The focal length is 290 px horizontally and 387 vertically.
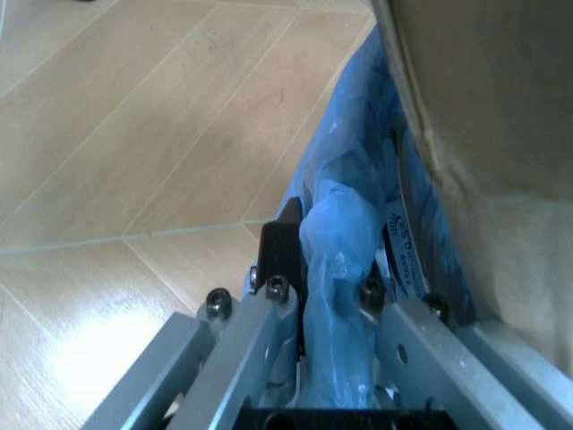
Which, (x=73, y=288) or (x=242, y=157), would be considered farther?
(x=242, y=157)

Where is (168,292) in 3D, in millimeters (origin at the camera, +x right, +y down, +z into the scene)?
(-174, 87, 439)

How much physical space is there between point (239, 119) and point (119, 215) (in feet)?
0.796

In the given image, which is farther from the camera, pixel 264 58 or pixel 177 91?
pixel 264 58

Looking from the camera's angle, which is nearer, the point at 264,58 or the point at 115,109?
the point at 115,109

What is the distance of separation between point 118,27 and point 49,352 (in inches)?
16.91

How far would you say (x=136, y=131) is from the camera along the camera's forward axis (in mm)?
492

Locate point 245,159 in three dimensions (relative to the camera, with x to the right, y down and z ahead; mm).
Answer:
(-68, -78, 531)

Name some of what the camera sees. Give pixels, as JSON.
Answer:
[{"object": "blue bag", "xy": [336, 224]}]

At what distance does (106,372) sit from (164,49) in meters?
0.428

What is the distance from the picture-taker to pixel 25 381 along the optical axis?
369 millimetres

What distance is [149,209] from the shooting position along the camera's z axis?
464 millimetres

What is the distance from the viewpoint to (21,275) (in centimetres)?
39.7

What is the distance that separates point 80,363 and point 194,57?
431mm

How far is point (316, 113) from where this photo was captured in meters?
0.601

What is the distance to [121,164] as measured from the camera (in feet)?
1.545

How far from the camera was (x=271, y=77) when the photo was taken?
596 millimetres

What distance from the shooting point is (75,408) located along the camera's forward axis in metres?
0.374
